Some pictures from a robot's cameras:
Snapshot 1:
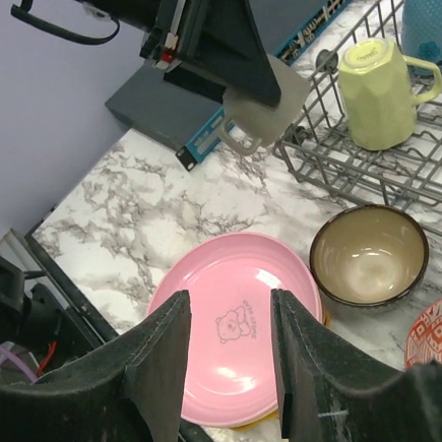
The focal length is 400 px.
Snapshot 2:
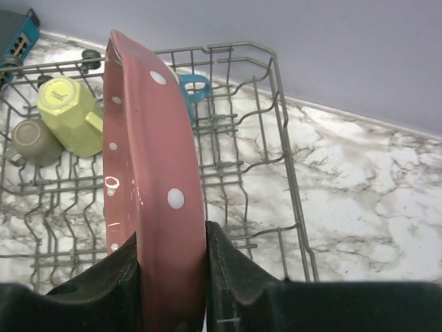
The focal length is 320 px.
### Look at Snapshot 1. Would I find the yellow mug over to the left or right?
Right

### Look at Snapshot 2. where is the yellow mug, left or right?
Left

